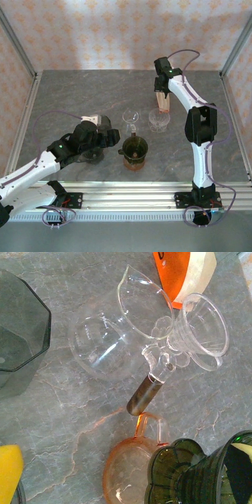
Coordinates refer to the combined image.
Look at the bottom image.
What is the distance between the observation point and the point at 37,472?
8.58 inches

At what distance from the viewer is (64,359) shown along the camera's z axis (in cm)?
26.8

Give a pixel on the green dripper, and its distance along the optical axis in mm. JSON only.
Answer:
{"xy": [191, 472], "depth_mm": 168}

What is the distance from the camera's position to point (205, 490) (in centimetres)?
13.4

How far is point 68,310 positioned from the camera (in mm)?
289

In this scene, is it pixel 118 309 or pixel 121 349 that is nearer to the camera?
pixel 118 309

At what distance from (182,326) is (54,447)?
0.236m

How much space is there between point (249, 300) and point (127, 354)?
53.8 centimetres

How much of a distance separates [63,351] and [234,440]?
0.215m

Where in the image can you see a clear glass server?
(112,330)

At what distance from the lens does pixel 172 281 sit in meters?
0.394

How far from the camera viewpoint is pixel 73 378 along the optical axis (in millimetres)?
267

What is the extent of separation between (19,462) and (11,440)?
0.143 meters

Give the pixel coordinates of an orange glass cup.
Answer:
(128, 467)

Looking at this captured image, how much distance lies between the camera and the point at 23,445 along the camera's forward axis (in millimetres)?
217

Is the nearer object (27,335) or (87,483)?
(27,335)

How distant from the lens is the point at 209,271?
0.367 metres

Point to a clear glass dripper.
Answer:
(201, 328)

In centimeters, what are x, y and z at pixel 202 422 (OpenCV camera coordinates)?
(14.0, 8.1, 38.0)

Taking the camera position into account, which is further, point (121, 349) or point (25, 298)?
point (121, 349)

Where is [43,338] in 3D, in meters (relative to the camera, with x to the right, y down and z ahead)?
(-0.066, -0.032, 0.162)
